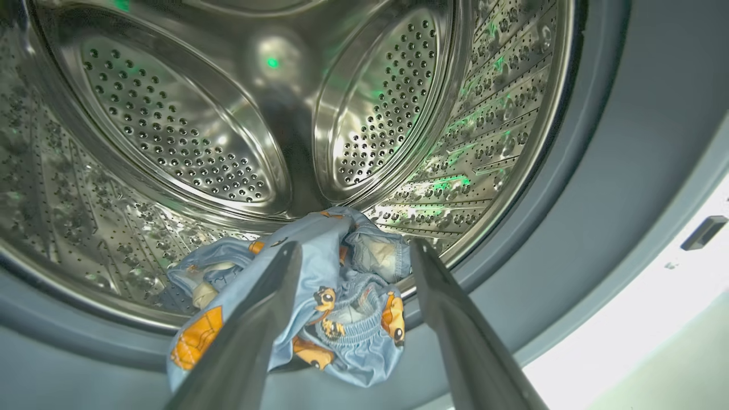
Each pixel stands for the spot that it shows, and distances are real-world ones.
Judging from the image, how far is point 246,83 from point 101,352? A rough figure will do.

296 mm

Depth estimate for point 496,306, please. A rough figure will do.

179 mm

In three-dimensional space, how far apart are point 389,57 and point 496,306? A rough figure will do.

315 mm

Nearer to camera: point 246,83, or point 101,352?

Point 101,352

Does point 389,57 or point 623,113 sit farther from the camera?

Point 389,57

